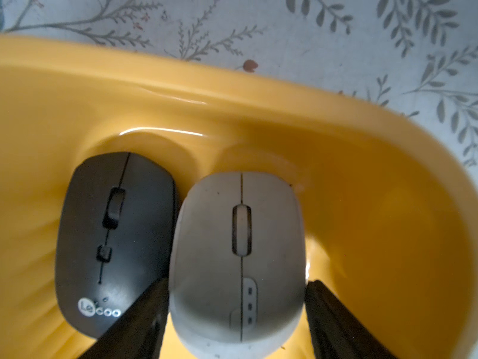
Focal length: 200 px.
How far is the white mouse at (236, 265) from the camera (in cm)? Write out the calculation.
True span ≈ 5.9 cm
Edge pixels: (170, 265), (305, 265)
Span in pixels = 305 − 170 = 135 px
Distance = focal length × true span ÷ span in pixels = 200 × 5.9 ÷ 135 = 8.7 cm
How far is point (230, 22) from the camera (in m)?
0.102
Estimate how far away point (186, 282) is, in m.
0.084
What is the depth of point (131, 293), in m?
0.094
